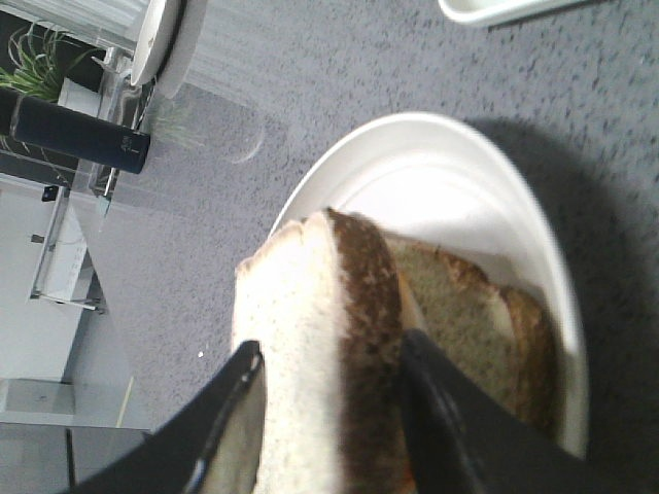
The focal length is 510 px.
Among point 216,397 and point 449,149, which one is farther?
point 449,149

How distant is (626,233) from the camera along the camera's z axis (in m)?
0.14

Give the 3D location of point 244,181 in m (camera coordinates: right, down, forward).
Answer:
(-0.067, -0.044, 0.413)

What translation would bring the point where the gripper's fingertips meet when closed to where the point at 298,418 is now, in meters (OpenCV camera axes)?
(-0.011, 0.019, 0.025)

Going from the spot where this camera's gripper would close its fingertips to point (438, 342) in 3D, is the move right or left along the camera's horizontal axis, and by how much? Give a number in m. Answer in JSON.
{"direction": "right", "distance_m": 0.030}

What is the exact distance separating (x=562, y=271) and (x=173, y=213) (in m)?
0.52

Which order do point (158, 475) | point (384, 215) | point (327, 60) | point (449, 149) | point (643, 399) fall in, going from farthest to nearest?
point (327, 60) > point (384, 215) > point (449, 149) > point (643, 399) > point (158, 475)

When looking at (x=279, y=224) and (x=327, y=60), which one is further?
(x=327, y=60)

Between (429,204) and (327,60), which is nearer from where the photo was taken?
(429,204)

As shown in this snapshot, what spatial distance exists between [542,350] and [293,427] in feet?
0.23

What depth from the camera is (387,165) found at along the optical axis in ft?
0.74

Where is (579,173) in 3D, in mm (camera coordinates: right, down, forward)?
(79, -19, 160)

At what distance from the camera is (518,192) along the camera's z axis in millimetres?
141

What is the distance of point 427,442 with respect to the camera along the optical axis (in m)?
0.09

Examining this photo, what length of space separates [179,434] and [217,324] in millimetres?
317

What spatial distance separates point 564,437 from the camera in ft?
0.38

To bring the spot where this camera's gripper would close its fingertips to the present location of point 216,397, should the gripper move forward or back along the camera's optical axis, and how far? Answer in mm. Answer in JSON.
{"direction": "back", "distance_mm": 30}

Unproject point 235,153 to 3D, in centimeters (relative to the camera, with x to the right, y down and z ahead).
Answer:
(-8.1, -7.2, 45.0)

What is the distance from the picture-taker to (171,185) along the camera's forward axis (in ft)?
2.06

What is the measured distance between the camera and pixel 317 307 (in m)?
0.14

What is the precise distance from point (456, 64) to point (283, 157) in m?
0.16

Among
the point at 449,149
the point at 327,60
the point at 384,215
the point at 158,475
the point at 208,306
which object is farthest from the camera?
the point at 208,306

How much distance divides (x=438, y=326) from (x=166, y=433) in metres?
0.10

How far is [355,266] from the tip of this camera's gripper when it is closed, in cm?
3.2

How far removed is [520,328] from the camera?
0.14 metres

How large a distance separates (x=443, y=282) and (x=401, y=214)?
2.57 inches

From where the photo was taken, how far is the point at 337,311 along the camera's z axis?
134mm
